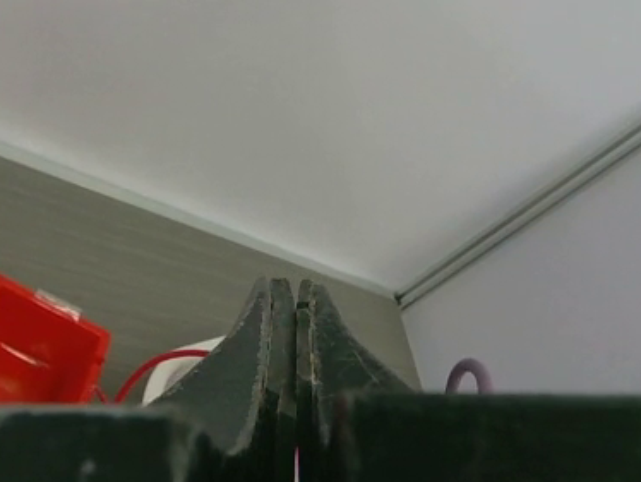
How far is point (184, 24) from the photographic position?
0.716 m

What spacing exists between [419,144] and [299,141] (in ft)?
0.565

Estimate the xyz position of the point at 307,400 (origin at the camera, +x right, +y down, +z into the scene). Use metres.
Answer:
(-0.002, 0.020, 0.085)

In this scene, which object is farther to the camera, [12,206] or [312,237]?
[312,237]

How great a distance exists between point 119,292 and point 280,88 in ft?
1.008

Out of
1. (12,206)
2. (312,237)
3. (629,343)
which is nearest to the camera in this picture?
(12,206)

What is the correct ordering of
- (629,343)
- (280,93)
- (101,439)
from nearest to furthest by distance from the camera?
(101,439), (280,93), (629,343)

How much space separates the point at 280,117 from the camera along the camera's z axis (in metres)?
0.846

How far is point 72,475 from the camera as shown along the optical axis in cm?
3.2

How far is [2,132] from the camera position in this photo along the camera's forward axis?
0.778 meters

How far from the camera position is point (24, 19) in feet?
2.216

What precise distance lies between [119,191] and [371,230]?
398 mm

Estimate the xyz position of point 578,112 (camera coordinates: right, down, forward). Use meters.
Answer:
(0.361, -0.181, 0.942)

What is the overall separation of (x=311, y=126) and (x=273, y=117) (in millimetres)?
53

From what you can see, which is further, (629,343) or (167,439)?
(629,343)

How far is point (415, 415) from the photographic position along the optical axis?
3.5 centimetres

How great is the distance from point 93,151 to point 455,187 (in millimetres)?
523

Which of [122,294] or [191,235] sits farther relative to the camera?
[191,235]

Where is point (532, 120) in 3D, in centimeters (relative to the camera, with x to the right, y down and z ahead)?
(29.5, -16.8, 93.9)

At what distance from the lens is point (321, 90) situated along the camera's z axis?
824 millimetres

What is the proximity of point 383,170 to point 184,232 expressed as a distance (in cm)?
29.3

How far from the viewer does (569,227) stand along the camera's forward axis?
3.388ft

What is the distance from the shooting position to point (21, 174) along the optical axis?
0.773 meters
